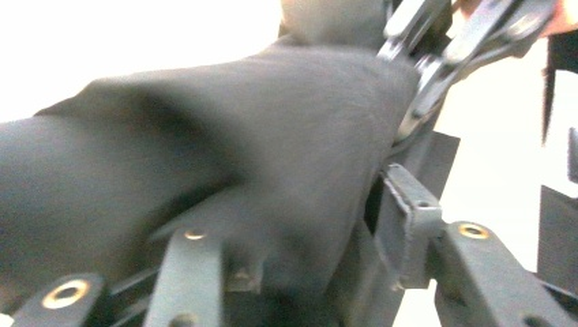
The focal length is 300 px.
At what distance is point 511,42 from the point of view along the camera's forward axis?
0.13m

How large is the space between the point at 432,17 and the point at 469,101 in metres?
0.13

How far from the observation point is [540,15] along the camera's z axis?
0.398 feet

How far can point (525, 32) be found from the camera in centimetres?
12.4

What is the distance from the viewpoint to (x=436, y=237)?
0.237ft

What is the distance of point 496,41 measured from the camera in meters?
0.13

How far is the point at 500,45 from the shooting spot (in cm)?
13.1

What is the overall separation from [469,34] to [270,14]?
22.1 centimetres

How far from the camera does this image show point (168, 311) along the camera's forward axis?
0.168 ft

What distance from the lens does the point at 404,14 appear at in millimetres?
145

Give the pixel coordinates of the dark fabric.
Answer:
[205, 157]

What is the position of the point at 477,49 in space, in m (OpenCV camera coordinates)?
(0.084, -0.051, 0.130)

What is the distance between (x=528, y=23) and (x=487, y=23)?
0.01 m

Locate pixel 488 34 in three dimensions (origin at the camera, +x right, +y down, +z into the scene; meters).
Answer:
(0.087, -0.057, 0.129)
